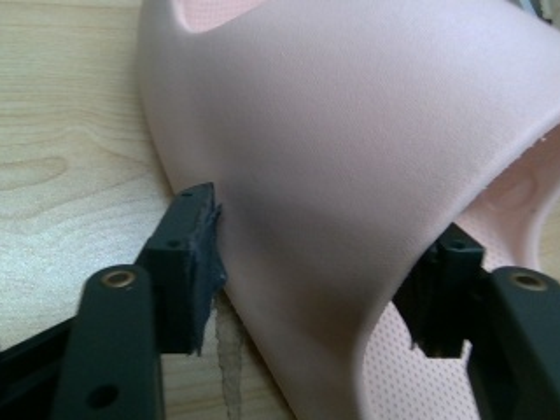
Estimate, in the real 3D scene, the distance from the spot at (377, 167) to the point at (146, 391). In mm, please. Number only.

54

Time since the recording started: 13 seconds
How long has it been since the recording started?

13 seconds

is the camera less than 160 mm away from the spot at (377, 167)
Return a boolean.

true

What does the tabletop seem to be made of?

It seems to be made of light wood or a wood-look laminate.

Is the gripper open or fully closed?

Partly open

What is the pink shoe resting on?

The pink shoe is resting on a light surface with a wood grain.

How far from the camera would you say the point at (146, 391) is, in mm? Number only.

47

What's the depth of the point at (412, 202) in this frame, in mm? Number only.

70

